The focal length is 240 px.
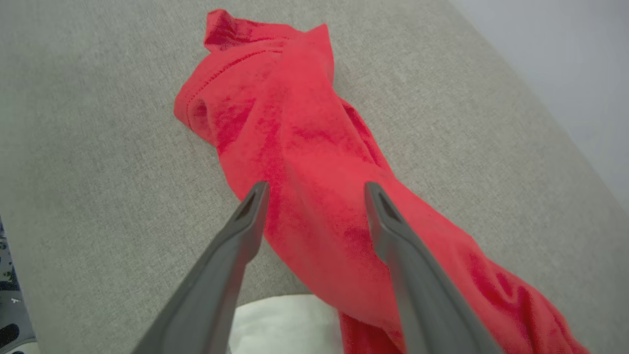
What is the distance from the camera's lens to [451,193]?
0.188 metres

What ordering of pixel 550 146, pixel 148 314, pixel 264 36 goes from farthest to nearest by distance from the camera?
pixel 550 146
pixel 264 36
pixel 148 314

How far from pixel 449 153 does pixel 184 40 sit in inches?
9.61

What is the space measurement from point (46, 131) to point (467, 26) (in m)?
0.426

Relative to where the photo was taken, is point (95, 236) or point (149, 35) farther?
point (149, 35)

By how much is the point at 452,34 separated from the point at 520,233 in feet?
0.704

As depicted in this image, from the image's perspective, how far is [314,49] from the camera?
0.521 feet

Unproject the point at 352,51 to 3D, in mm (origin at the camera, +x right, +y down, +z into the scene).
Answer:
(35, -114, 220)

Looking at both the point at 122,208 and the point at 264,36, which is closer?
the point at 122,208

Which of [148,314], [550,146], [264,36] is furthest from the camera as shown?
[550,146]

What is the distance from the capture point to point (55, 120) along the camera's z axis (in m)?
0.178

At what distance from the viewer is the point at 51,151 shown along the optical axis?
17.2 centimetres

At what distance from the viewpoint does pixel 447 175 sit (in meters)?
0.193

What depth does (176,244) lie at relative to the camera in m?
0.158

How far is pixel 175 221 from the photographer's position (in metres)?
0.162

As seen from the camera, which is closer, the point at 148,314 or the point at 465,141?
the point at 148,314

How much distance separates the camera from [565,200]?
0.208 metres

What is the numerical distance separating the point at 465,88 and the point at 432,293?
0.234 m

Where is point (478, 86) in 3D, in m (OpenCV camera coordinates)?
(0.164, -0.088, 0.236)

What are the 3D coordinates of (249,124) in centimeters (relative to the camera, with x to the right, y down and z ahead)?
(-3.9, -3.1, 14.6)

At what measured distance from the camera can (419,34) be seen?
0.246 m

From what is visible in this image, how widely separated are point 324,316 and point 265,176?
9.7 cm

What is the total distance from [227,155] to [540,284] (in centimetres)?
25.2
